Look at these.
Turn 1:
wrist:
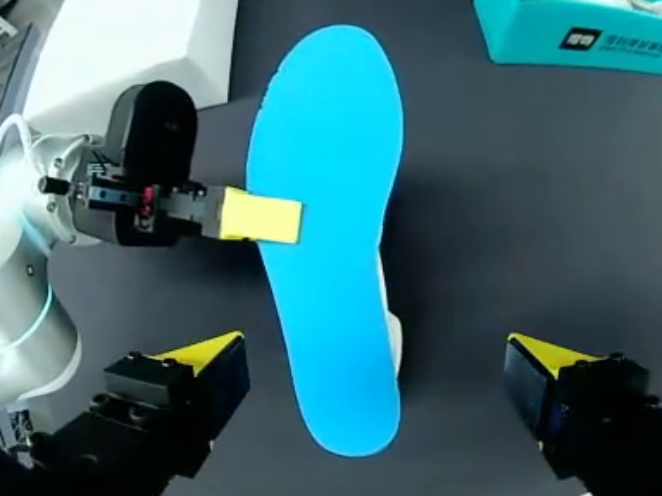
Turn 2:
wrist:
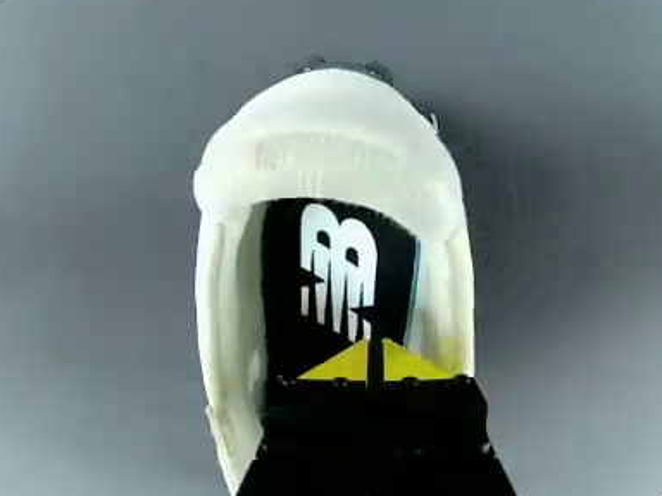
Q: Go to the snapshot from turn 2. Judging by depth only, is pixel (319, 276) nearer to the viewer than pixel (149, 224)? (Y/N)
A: Y
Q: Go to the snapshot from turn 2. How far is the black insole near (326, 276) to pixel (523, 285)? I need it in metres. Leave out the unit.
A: 0.110
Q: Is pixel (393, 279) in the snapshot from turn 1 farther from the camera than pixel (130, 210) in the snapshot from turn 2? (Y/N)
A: Y
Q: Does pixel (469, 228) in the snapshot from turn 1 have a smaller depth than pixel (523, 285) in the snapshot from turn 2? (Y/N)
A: N
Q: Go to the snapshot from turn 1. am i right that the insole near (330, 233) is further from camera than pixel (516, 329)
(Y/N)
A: N
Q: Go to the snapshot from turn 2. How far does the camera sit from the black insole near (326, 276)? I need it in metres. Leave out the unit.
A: 0.140
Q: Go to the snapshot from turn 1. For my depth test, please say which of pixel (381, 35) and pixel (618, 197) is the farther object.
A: pixel (381, 35)
